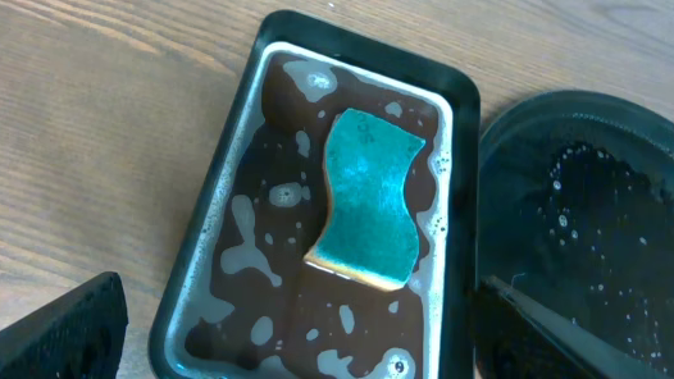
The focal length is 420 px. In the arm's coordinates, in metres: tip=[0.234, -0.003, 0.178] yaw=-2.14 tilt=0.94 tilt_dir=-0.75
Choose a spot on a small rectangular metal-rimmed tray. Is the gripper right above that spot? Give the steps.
Small rectangular metal-rimmed tray: at (271, 40)
Spot straight below the gripper: (223, 331)
Error right in the image: about 0.018 m
Error up in the image: about 0.219 m
Image right, in the arm's axes = (cos(yaw), sin(yaw)) = (cos(-2.14), sin(-2.14)) = (-0.539, -0.842)
Image up, in the arm's axes = (-sin(yaw), cos(yaw)) = (0.842, -0.539)
Move = error right * image right + error up * image up = 0.018 * (-0.539, -0.842) + 0.219 * (0.842, -0.539) = (0.175, -0.133) m
New position = tip + move = (0.234, -0.003) + (0.175, -0.133) = (0.409, -0.136) m
Distance to move = sqrt(0.175^2 + (-0.133)^2) = 0.220 m
Lined up (within 0.02 m)? 0.220 >= 0.02, so no
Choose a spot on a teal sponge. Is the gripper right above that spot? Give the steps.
Teal sponge: at (367, 192)
Spot straight below the gripper: (223, 331)
Error right in the image: about 0.088 m
Error up in the image: about 0.089 m
Image right, in the arm's axes = (cos(yaw), sin(yaw)) = (cos(-2.14), sin(-2.14)) = (-0.539, -0.842)
Image up, in the arm's axes = (-sin(yaw), cos(yaw)) = (0.842, -0.539)
Move = error right * image right + error up * image up = 0.088 * (-0.539, -0.842) + 0.089 * (0.842, -0.539) = (0.028, -0.122) m
New position = tip + move = (0.234, -0.003) + (0.028, -0.122) = (0.262, -0.125) m
Distance to move = sqrt(0.028^2 + (-0.122)^2) = 0.125 m
Lined up (within 0.02 m)? 0.125 >= 0.02, so no
